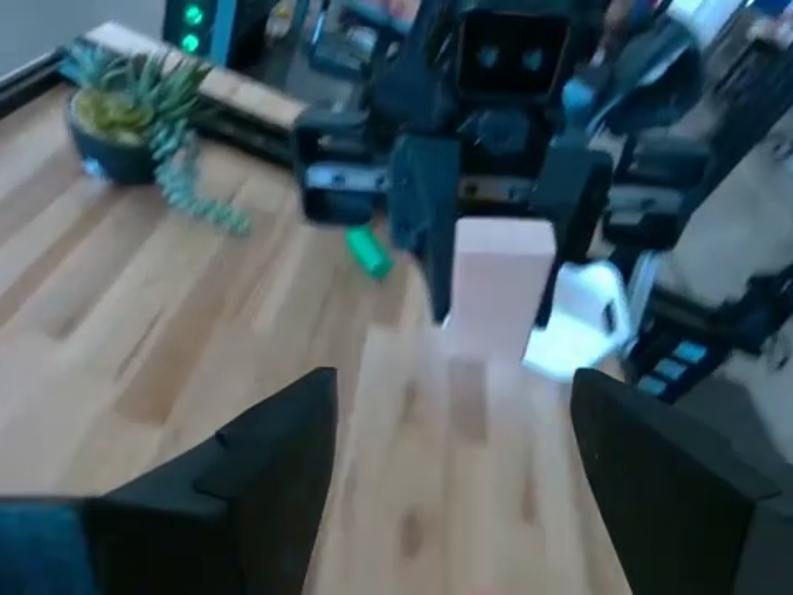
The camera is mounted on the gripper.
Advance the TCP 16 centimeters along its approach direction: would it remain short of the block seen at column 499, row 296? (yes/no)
No.

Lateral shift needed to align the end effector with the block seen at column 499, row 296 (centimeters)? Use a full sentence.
The arm's lateral step to align the jaws with the block seen at column 499, row 296 is 1.8 centimeters right.

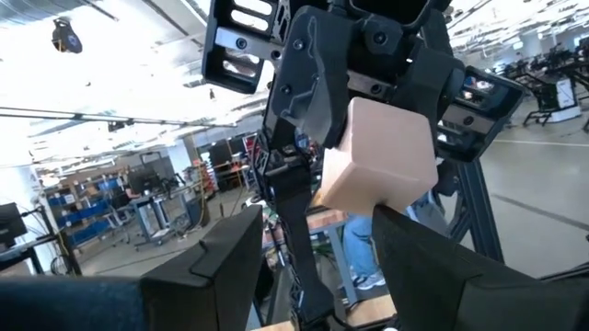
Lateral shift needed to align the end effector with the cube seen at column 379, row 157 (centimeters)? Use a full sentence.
The arm's lateral step to align the jaws with the cube seen at column 379, row 157 is 1.7 centimeters right.

